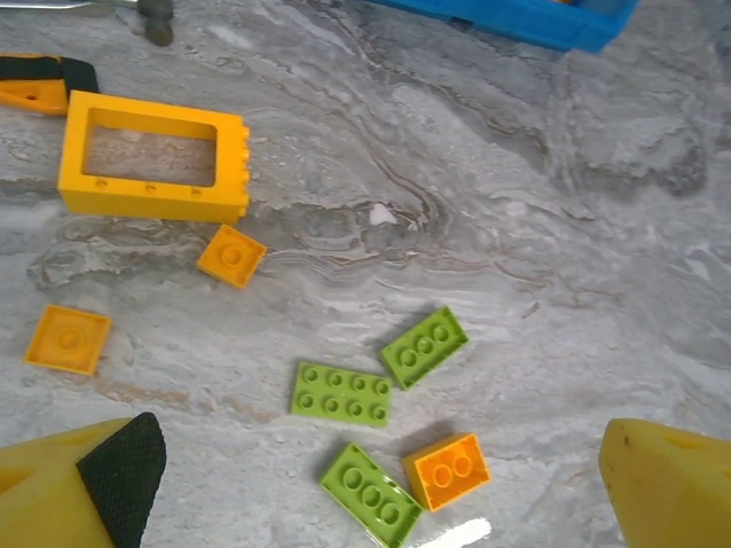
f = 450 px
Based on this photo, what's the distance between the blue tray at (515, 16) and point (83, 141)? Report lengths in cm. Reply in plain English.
Estimated: 38.0cm.
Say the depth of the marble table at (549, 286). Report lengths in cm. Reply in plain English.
It's 38.6cm away.
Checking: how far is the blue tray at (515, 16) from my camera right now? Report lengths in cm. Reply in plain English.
It's about 41.6cm away.
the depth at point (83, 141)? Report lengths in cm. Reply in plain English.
It's 25.2cm away.
